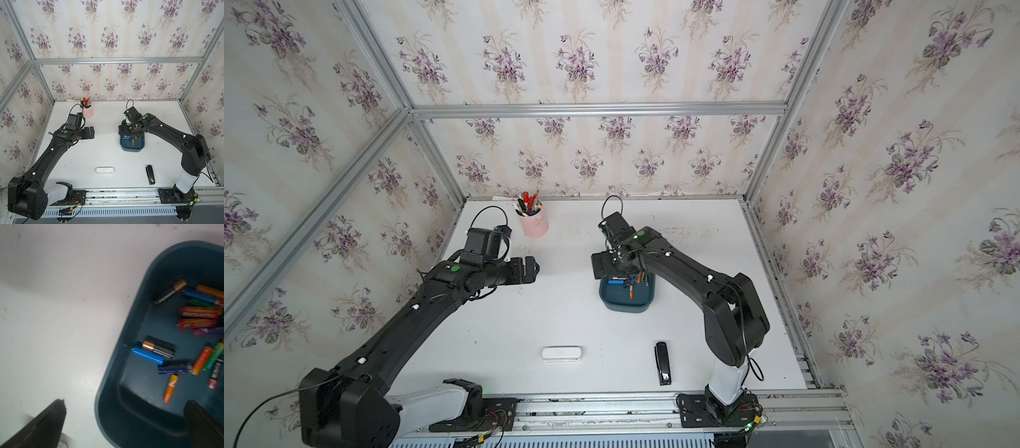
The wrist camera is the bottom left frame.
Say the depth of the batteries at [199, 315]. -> 17.8 cm
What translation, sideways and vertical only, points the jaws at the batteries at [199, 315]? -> right 11.0 cm / up 3.2 cm
